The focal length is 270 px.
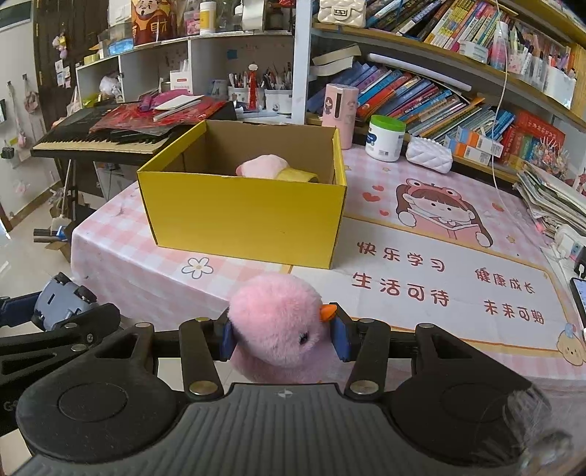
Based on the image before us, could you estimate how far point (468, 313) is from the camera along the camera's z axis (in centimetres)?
28.7

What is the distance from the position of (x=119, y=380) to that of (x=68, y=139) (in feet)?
3.70

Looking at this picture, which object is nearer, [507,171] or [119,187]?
[507,171]

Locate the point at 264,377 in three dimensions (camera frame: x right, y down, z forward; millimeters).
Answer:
(-8, 58, 108)

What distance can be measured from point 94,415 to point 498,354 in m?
0.38

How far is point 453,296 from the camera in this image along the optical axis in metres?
0.31

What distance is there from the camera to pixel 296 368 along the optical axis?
10.7 centimetres

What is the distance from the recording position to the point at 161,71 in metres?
1.02

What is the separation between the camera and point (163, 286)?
33.3 cm

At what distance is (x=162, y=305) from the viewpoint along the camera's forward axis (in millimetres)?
367

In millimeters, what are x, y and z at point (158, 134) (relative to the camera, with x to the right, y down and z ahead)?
(-306, -267, 586)

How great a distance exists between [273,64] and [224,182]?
2.851ft

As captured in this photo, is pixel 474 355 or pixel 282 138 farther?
pixel 282 138

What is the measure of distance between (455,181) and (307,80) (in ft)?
1.56

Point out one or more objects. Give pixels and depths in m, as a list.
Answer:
- pink plush chick (278, 324): 0.102 m
- desk (421, 234): 0.406 m

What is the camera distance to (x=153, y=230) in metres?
0.34

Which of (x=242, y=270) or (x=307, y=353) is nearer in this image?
(x=307, y=353)

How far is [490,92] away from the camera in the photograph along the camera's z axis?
0.56m
